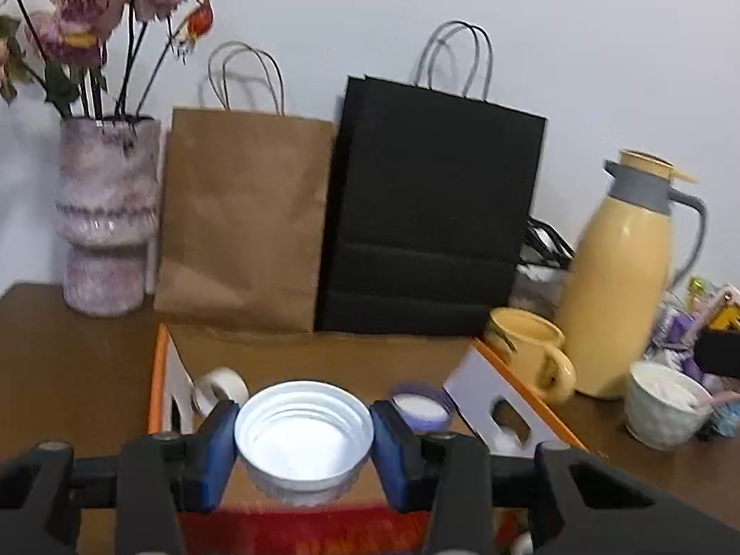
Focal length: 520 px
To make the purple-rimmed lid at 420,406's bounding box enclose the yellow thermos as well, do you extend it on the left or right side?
right

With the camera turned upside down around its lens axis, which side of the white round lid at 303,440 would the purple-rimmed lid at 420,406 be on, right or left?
left

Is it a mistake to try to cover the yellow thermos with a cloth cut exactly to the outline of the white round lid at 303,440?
yes

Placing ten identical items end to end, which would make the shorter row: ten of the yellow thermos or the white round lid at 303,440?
the white round lid

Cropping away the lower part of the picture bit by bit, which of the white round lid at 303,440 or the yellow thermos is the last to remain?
the yellow thermos

